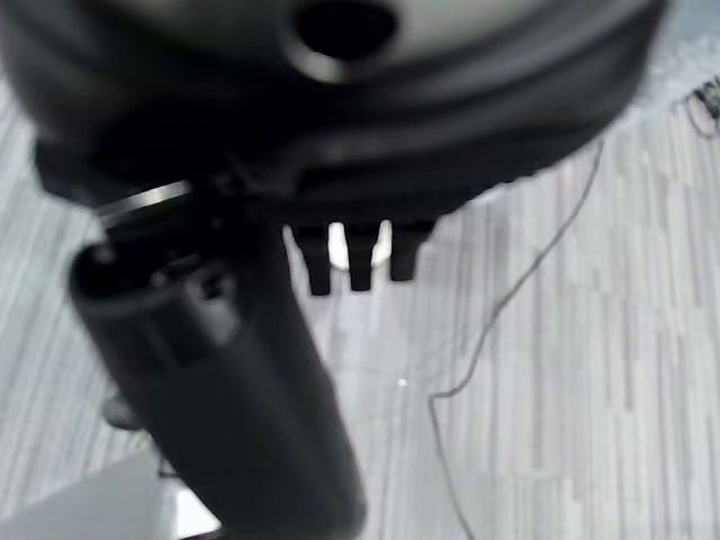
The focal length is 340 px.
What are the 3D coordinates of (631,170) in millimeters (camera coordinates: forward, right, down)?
(1074, 863, -353)

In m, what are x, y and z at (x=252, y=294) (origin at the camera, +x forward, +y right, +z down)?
(0.067, -0.021, 0.002)

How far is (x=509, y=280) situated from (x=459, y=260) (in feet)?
0.49

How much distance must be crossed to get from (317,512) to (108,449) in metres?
0.62

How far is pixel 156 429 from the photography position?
63mm

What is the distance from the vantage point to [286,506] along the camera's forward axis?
0.278 ft

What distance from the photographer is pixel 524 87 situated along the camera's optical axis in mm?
43

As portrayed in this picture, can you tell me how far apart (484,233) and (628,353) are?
0.53m

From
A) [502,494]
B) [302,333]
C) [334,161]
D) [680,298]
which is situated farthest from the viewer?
[680,298]

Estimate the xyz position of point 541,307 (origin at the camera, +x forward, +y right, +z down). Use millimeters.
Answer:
(873, 469, 67)

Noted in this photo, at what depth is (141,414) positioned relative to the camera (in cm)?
6.2

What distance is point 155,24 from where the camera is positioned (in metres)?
0.04

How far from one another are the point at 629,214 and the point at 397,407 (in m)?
0.93

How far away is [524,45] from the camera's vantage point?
0.130 feet

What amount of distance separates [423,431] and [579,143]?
75.6 cm

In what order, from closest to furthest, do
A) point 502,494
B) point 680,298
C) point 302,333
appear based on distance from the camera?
point 302,333 → point 502,494 → point 680,298

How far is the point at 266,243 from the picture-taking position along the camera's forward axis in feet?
0.23

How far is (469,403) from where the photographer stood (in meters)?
0.77

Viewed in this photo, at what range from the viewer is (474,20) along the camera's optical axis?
3.8 centimetres

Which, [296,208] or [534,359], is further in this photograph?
[534,359]

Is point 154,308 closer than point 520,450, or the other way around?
point 154,308

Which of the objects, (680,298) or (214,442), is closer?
(214,442)
